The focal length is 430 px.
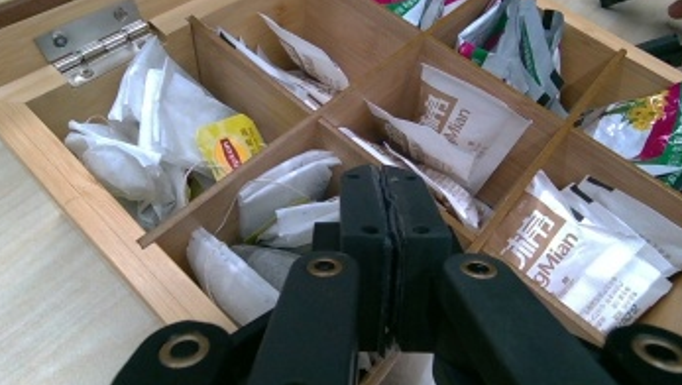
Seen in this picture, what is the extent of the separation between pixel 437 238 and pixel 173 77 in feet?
0.40

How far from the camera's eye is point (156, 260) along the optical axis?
0.12 m

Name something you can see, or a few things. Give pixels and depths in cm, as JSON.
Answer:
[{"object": "white tea bags", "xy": [289, 197], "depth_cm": 14.5}, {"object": "tea box", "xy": [54, 156], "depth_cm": 13.0}]

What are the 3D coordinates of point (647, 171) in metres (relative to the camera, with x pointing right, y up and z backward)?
(0.119, 0.008, -0.164)

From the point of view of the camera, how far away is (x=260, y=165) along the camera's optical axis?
0.14 metres

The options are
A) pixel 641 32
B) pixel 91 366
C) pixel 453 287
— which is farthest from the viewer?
pixel 641 32

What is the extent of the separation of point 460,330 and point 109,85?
0.15 meters

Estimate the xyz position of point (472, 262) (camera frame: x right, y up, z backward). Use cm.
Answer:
(2.3, -1.2, -7.6)

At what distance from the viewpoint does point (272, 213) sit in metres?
0.14

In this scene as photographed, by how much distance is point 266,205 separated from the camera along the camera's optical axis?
0.14 meters

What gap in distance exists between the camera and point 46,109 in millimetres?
144

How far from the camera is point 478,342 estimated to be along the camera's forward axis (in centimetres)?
6.1

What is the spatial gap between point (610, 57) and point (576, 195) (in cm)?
8.1

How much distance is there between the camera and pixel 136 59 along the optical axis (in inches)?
6.09

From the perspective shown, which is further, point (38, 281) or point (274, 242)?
point (38, 281)

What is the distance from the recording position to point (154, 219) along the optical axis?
0.482 feet

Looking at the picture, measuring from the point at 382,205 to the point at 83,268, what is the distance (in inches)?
6.15
